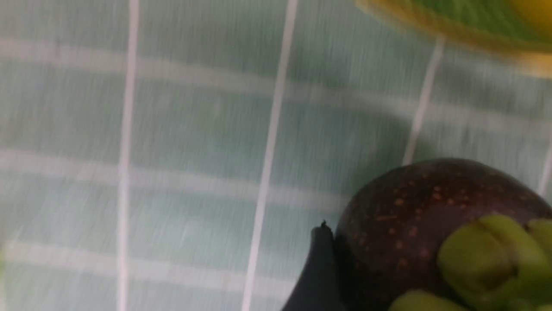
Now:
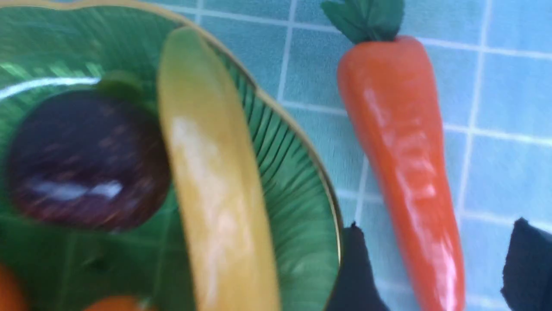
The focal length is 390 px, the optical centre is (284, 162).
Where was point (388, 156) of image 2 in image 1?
out of view
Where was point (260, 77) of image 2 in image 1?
out of view
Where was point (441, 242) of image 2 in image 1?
out of view
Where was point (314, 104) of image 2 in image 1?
out of view
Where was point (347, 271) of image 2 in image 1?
on the gripper
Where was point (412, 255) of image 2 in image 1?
out of view
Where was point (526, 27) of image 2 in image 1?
out of view
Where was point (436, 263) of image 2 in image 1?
out of view
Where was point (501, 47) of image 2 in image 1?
out of view
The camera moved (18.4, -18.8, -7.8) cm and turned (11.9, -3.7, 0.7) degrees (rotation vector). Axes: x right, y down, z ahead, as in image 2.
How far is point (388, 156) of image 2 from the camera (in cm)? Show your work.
In image 1: out of view, so can't triangulate
Depth ≈ 16.2 cm
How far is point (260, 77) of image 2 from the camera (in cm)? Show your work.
In image 1: out of view, so can't triangulate
Depth ≈ 19.7 cm
